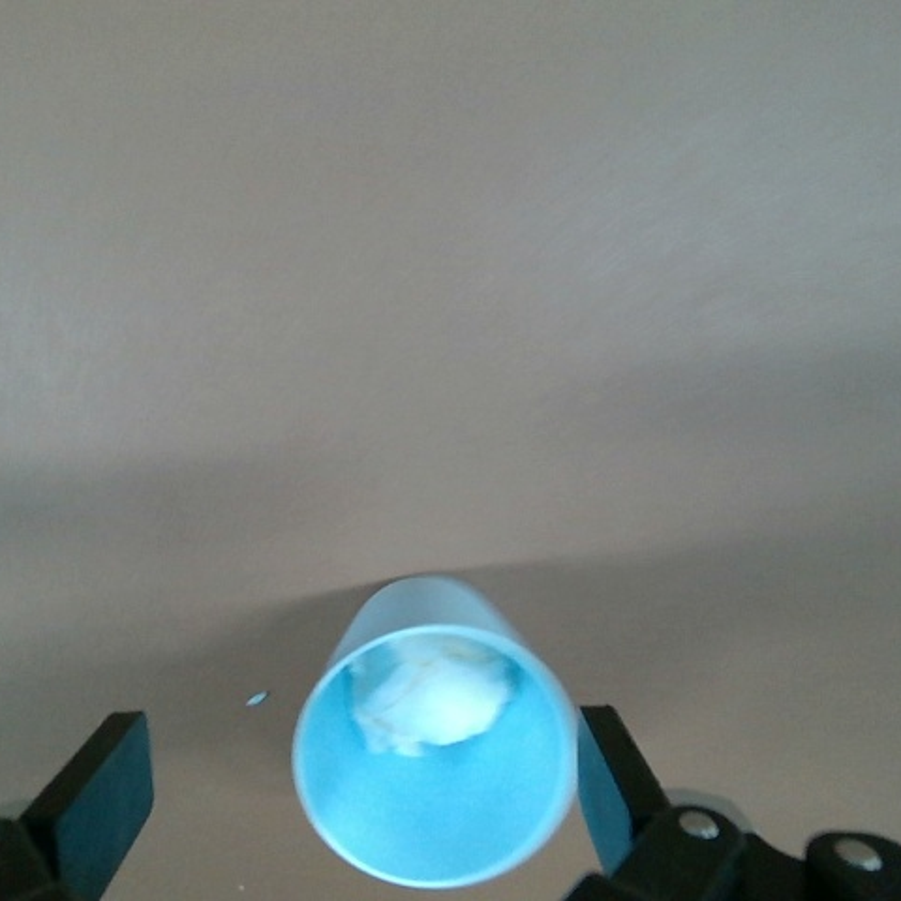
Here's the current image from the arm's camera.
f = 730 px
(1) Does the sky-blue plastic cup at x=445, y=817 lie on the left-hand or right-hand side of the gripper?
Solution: Compared with the jaws, the sky-blue plastic cup at x=445, y=817 is off to the right.
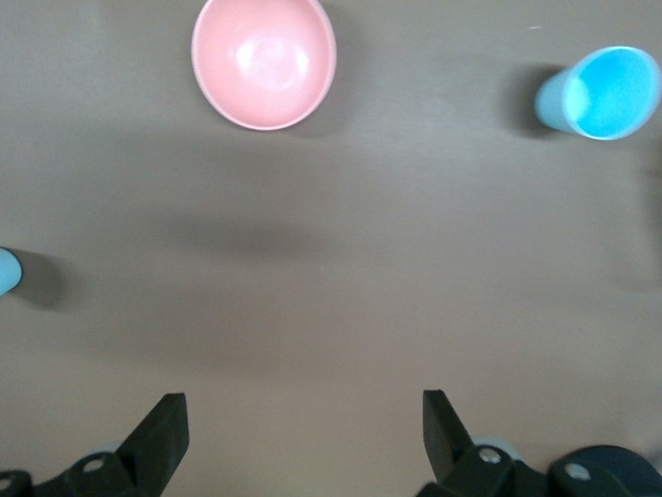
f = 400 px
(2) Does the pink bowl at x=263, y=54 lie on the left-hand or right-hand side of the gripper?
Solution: Compared with the jaws, the pink bowl at x=263, y=54 is off to the left.
